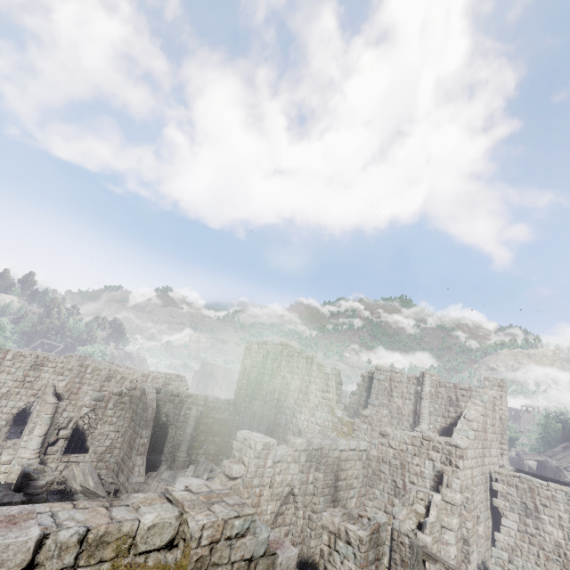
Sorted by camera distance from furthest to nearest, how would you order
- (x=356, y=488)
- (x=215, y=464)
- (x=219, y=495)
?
(x=215, y=464)
(x=356, y=488)
(x=219, y=495)

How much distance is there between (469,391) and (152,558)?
2607cm

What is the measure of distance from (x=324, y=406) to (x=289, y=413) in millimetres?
3650

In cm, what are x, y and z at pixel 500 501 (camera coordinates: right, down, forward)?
(1285, 1296, 1703)

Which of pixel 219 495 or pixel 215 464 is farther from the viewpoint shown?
pixel 215 464

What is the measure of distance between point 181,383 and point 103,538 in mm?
26199

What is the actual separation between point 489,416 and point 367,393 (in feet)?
37.9

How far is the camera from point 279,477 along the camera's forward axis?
40.9 feet

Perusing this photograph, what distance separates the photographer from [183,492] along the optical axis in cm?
525

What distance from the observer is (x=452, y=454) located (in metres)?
15.1

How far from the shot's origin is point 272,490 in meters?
12.1

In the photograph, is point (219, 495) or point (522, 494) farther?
point (522, 494)

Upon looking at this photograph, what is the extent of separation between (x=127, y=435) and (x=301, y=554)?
14057 millimetres

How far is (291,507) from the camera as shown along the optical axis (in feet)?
43.2

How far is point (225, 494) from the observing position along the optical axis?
5.61 metres

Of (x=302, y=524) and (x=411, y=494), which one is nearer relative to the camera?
(x=411, y=494)

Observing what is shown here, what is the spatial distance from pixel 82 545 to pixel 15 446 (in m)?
23.6

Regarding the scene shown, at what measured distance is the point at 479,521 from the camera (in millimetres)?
16031

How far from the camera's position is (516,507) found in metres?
16.6

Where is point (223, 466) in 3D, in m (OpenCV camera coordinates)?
(-2.43, 7.23, 11.37)

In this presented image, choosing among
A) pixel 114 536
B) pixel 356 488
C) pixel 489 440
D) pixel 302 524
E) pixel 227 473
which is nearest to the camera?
pixel 114 536

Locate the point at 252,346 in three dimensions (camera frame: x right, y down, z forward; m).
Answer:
(-3.37, 6.33, 29.58)

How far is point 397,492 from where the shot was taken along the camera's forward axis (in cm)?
1619
